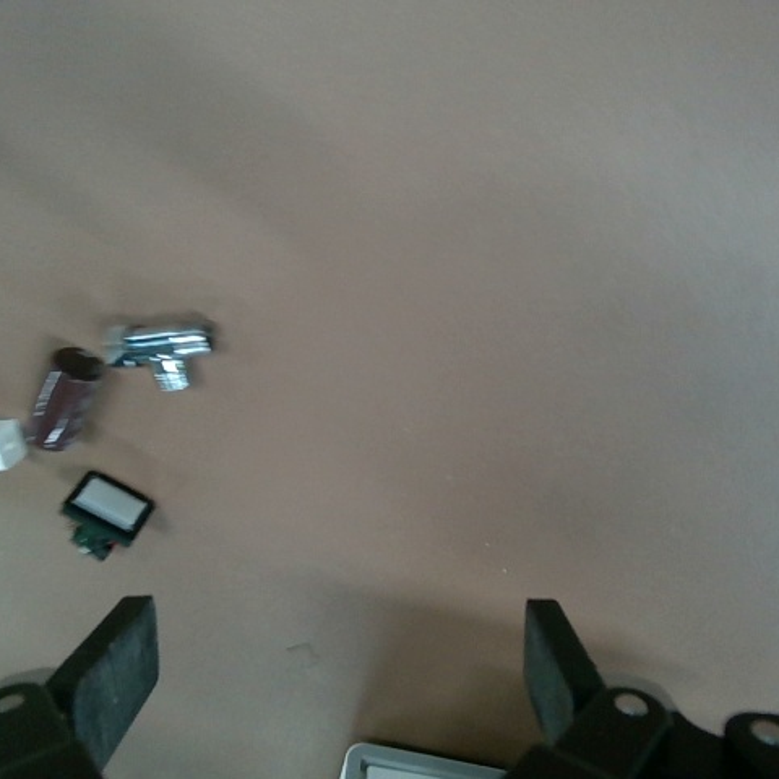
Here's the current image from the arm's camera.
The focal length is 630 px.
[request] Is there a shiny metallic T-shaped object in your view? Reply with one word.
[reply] Yes
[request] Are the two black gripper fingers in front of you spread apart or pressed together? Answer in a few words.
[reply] Spread apart
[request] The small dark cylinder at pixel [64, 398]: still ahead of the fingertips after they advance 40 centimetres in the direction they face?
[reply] no
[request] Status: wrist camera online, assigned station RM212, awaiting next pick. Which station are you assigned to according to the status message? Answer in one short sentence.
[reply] I am assigned to station RM212.
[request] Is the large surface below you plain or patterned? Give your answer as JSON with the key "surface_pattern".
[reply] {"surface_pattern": "plain"}
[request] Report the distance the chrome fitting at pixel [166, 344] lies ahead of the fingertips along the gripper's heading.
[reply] Moving straight along its axis, the tool tip reaches the level of the chrome fitting at pixel [166, 344] after 18.6 centimetres.
